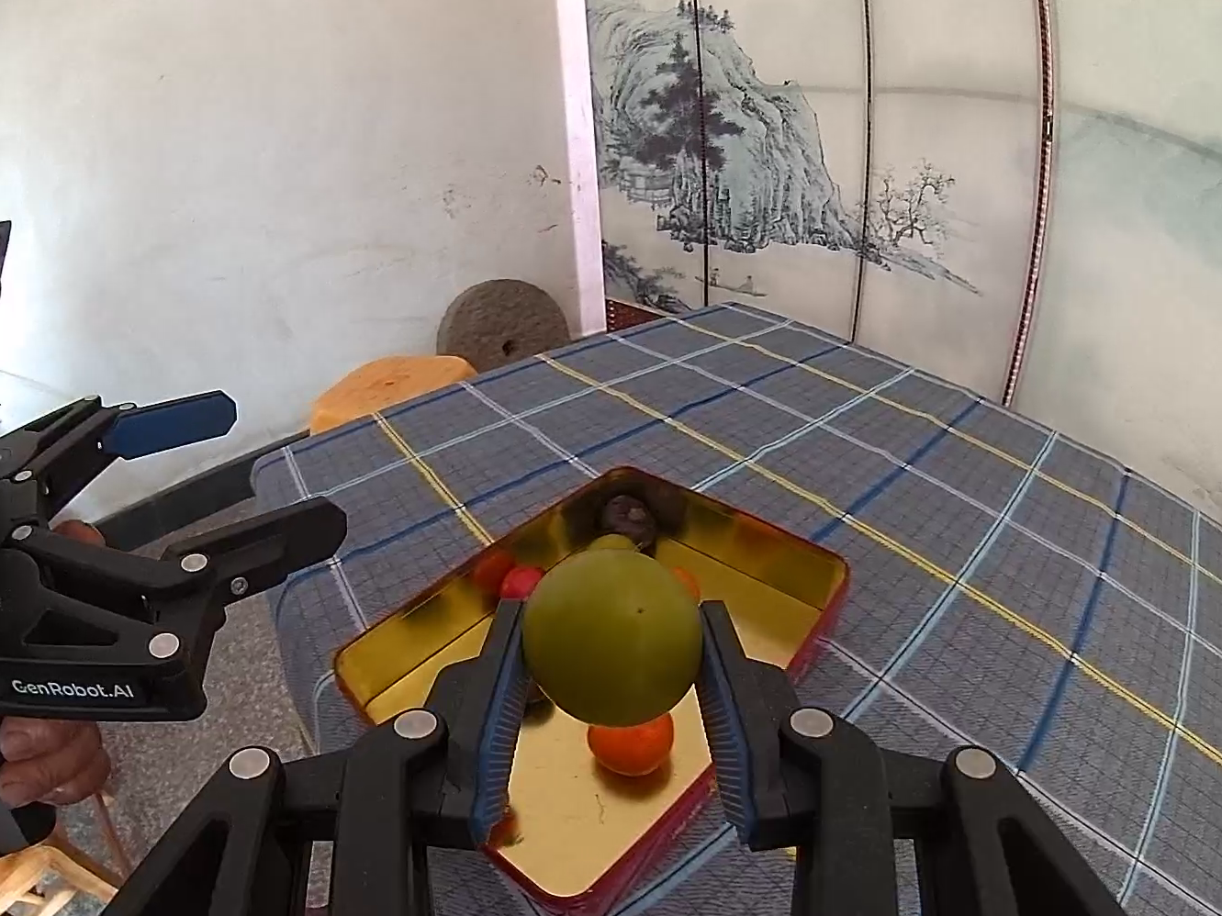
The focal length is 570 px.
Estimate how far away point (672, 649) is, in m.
0.10
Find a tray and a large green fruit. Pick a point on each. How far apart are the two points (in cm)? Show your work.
Tray: pixel (804, 581), depth ≈ 32.8 cm
Large green fruit: pixel (612, 641), depth ≈ 10.2 cm
Gap in the image plane ≈ 12.4 cm
Depth gap = 32.8 - 10.2 = 22.6 cm
Total distance = √(gap in the image plane² + depth gap²) = √(12.4² + 22.6²) = 25.8 cm
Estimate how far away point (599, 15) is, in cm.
136.2
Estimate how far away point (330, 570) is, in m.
0.38
